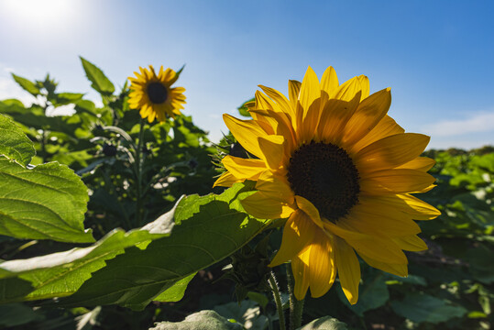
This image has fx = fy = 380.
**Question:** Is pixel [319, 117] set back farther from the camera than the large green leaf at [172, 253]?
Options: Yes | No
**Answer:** Yes

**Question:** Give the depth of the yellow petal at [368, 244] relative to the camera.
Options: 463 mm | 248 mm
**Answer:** 248 mm

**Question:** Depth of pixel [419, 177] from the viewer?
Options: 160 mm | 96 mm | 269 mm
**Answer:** 269 mm

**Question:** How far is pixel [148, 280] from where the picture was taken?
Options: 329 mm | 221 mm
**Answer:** 221 mm

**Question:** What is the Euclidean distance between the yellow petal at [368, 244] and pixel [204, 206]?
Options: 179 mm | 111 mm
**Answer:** 111 mm

